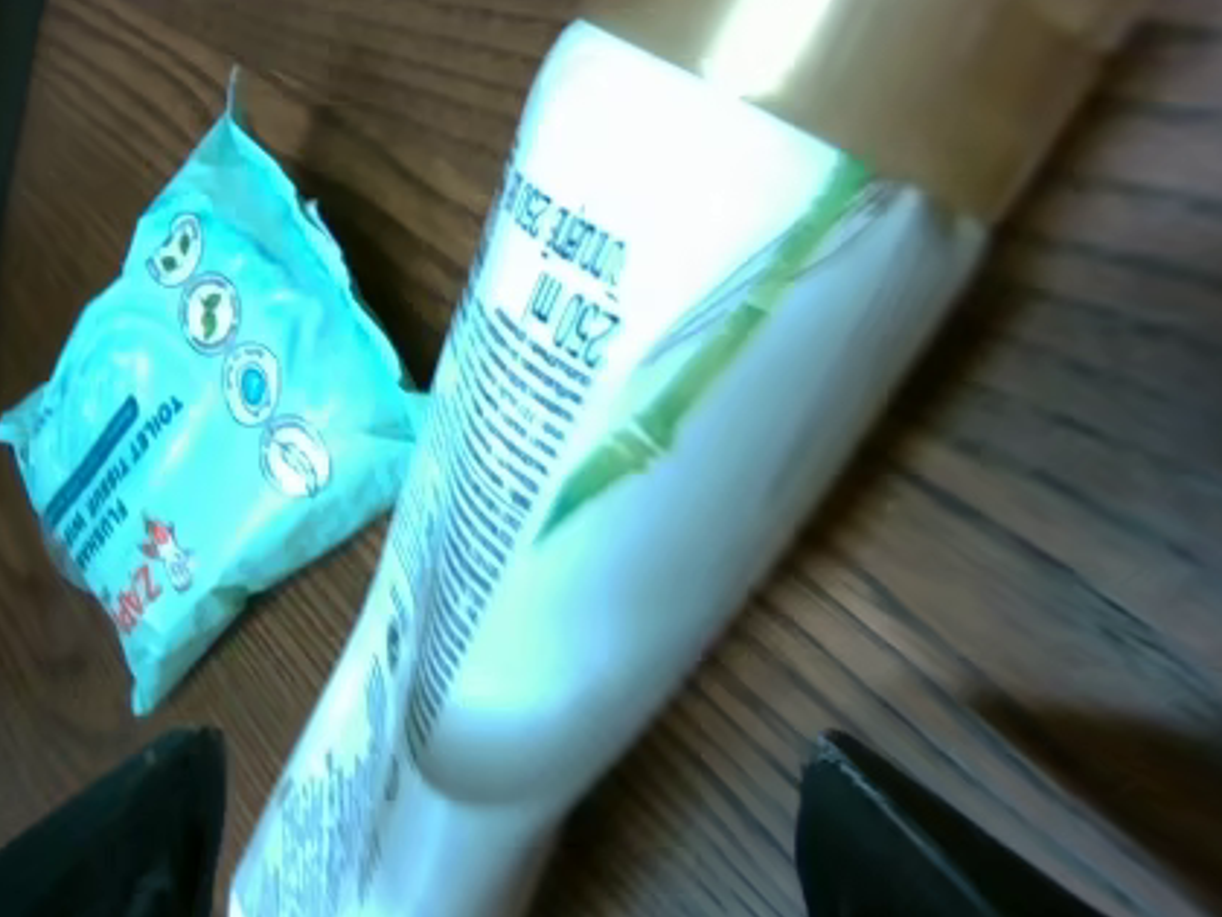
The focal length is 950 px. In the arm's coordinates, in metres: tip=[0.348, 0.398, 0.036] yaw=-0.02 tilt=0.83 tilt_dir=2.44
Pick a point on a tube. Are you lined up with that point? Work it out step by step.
Tube: pixel (661, 414)
Spot straight below the gripper: (589, 751)
Gap right in the picture ~ 0.015 m
Gap up in the picture ~ 0.036 m
Picture right, in the arm's axes = (cos(yaw), sin(yaw)) = (cos(-0.02), sin(-0.02)) = (1.000, -0.020)
Picture up, in the arm's axes = (-sin(yaw), cos(yaw)) = (0.020, 1.000)
Move = gap right * picture right + gap up * picture up = 0.015 * (1.000, -0.020) + 0.036 * (0.020, 1.000) = (0.016, 0.036) m
New position = tip + move = (0.348, 0.398) + (0.016, 0.036) = (0.364, 0.434) m
Length of the move = sqrt(0.016**2 + 0.036**2) = 0.039 m
Lined up (within 0.02 m)? 0.039 >= 0.02, so no
